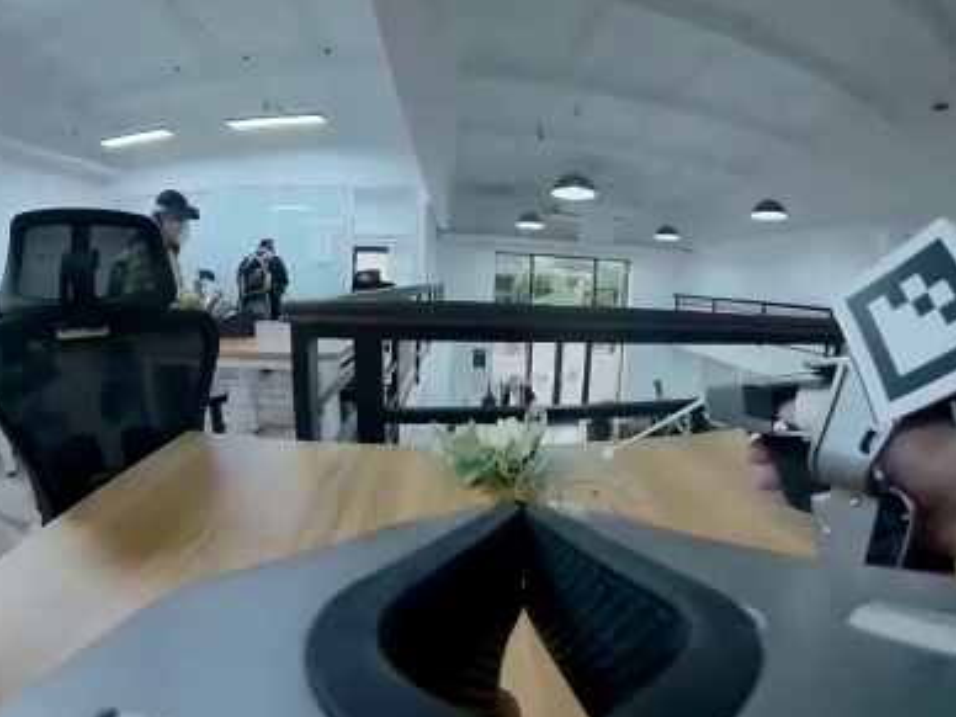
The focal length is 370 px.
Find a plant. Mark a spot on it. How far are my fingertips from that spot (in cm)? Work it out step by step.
Where the fingertips would meet: at (557, 499), depth ≈ 11.0 cm
Plant: at (498, 449), depth ≈ 57.7 cm
Ahead = object depth - fingertip depth = 57.7 - 11.0 = 46.7 cm
Right of the fingertips ≈ -6.1 cm
Down from the fingertips ≈ 14.0 cm
Straight-line distance = √(ahead² + right² + down²) = √(46.7² + (-6.1)² + 14.0²) = 49.1 cm
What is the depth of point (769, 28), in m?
2.738
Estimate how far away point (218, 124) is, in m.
4.068
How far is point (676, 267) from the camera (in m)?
7.946
